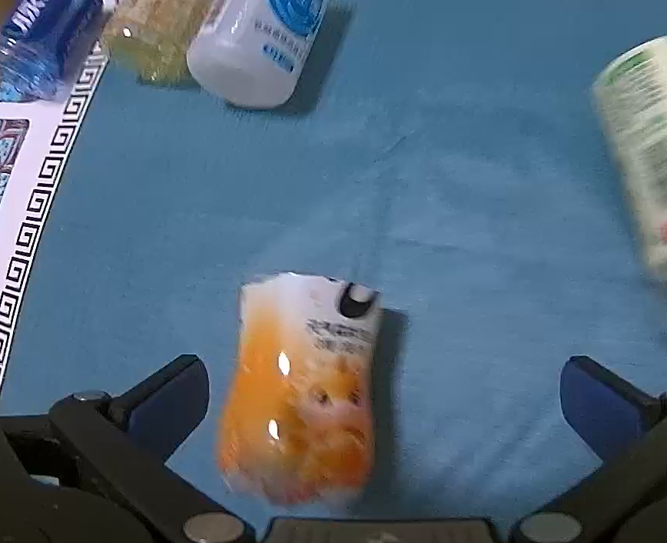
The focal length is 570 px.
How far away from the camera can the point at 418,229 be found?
25.7 cm

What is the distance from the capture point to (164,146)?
1.066ft

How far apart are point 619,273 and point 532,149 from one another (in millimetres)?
70

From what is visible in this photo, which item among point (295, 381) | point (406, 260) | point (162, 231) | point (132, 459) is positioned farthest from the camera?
point (162, 231)

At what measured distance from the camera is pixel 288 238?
0.28m

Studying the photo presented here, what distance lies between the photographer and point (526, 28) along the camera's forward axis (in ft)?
0.87

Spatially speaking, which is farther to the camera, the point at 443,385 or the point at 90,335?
the point at 90,335

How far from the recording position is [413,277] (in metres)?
0.25

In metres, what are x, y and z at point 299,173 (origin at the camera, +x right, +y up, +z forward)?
(-0.017, 0.049, 0.287)

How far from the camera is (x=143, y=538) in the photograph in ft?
0.19

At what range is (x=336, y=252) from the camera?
26.9 cm

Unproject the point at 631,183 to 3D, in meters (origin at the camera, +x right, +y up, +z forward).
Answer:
(0.112, 0.032, 0.194)

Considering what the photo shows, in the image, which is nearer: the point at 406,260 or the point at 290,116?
the point at 406,260

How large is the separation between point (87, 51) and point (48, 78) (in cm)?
3.9

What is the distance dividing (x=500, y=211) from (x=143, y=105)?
23.2cm

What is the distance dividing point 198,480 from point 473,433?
133 millimetres

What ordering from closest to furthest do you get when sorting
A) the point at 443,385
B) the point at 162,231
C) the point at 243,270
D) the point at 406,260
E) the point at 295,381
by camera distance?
the point at 295,381
the point at 443,385
the point at 406,260
the point at 243,270
the point at 162,231

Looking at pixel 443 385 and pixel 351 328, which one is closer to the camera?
pixel 351 328

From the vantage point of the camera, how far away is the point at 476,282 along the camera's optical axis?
0.795 ft

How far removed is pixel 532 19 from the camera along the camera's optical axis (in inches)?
10.43

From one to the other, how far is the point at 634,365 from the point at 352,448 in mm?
118

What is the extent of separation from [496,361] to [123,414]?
16.9 cm

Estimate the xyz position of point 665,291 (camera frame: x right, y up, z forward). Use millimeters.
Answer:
(131, -10, 200)
